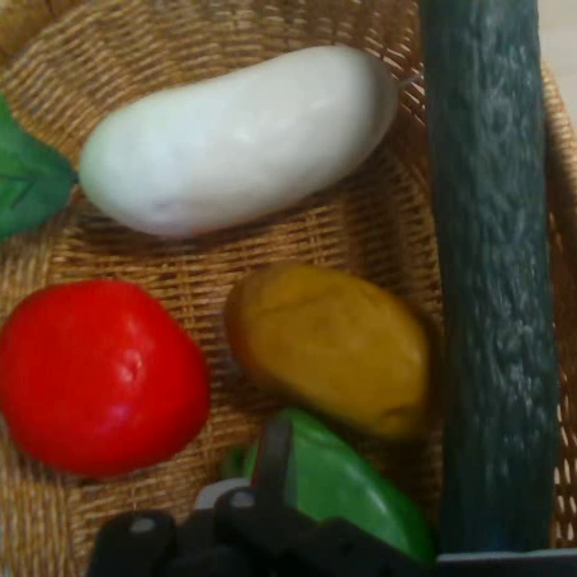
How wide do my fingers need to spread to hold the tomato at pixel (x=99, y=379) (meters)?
0.070 m
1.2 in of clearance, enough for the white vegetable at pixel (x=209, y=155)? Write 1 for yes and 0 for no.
0
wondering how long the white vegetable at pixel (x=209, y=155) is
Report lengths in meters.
0.127 m
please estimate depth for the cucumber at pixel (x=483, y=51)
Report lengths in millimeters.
227 mm
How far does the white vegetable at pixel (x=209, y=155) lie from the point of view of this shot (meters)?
0.284 m
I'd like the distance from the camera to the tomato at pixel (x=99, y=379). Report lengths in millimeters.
259 mm
